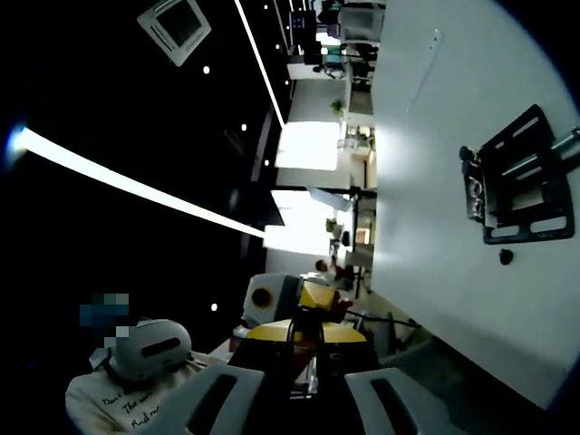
the point at <387, 141> depth estimate	70.1 cm
deeper of the point at <401, 290> and the point at <442, 256>	The point at <401, 290>
farther from lens, the point at <395, 303> or the point at <307, 107>	The point at <307, 107>
the point at <369, 183> depth	427.9 cm
the point at <307, 107> / the point at <395, 303> distance	535.2 cm
sensor-to-point at <441, 200> distance	30.7 cm
